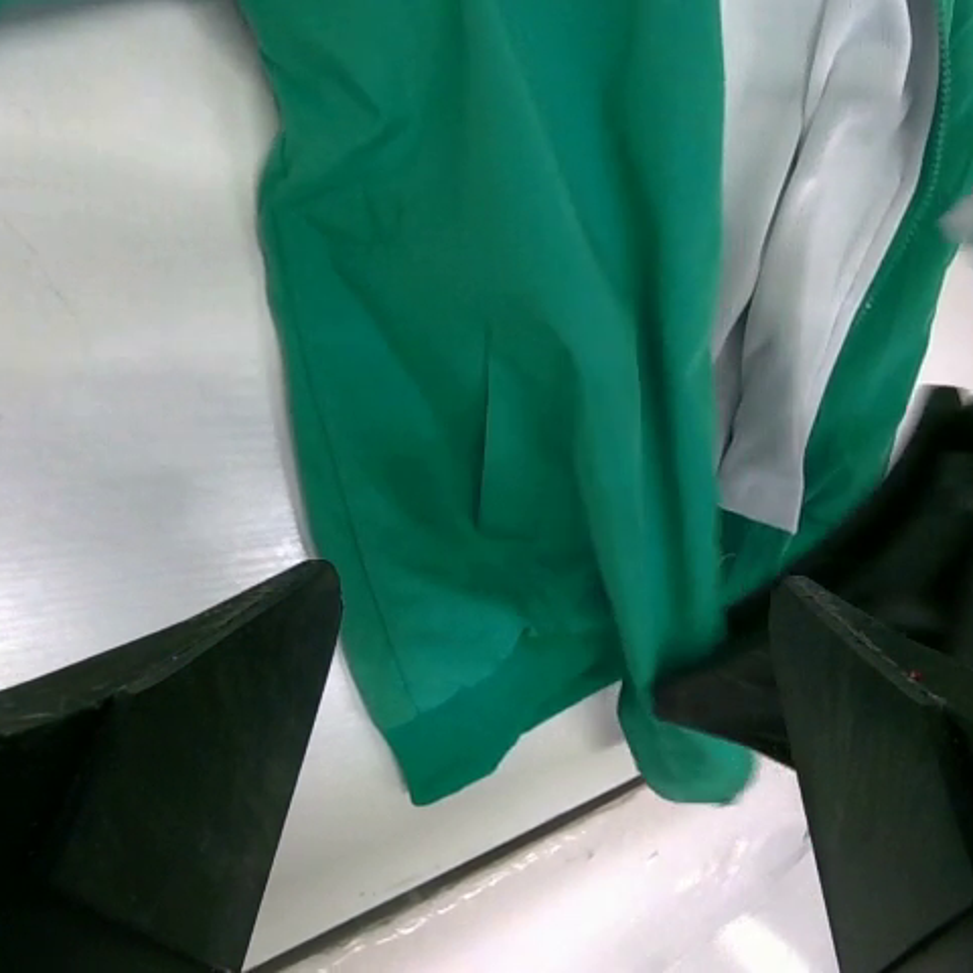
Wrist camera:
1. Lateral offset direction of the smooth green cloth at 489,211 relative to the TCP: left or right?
left
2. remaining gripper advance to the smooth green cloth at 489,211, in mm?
~115 mm
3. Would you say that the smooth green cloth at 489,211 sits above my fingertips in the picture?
yes
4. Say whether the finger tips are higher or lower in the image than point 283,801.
higher
